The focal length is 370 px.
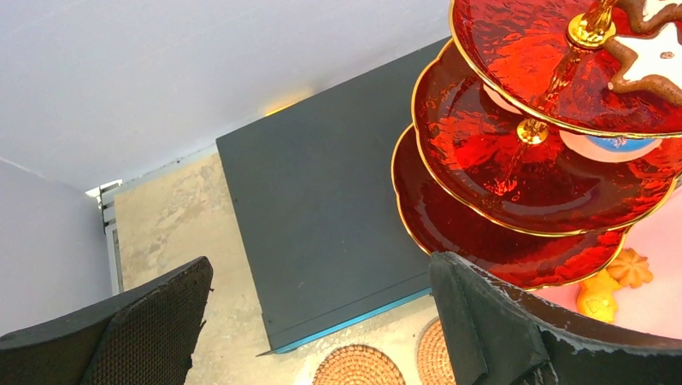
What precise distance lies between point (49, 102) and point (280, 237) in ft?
1.021

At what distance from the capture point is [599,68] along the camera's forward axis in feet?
0.610

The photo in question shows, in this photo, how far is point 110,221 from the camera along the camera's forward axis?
1.832 ft

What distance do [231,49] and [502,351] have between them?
1.499ft

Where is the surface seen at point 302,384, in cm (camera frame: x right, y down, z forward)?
(-4.4, 21.7, 41.0)

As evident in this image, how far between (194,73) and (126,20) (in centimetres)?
9.4

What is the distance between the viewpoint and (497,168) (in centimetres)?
28.3

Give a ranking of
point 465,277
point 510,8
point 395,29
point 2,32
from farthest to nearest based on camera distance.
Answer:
point 395,29, point 2,32, point 510,8, point 465,277

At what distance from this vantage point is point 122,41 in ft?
1.303

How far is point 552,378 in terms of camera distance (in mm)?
65

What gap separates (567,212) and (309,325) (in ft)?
0.882

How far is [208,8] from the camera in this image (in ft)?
1.310

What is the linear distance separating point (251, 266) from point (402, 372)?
0.677ft

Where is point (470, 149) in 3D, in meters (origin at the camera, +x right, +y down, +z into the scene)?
(0.102, -0.034, 0.288)

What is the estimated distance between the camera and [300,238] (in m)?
0.427

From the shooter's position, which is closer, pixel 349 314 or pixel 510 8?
pixel 510 8

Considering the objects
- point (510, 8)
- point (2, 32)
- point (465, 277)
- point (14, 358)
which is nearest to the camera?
point (14, 358)

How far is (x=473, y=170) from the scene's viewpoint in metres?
0.279

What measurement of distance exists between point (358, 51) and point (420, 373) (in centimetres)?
41.9

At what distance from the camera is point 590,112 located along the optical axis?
6.75 inches

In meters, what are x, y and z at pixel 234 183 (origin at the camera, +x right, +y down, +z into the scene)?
(-0.135, -0.012, 0.470)

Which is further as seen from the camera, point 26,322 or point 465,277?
point 26,322

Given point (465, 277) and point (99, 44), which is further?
point (99, 44)
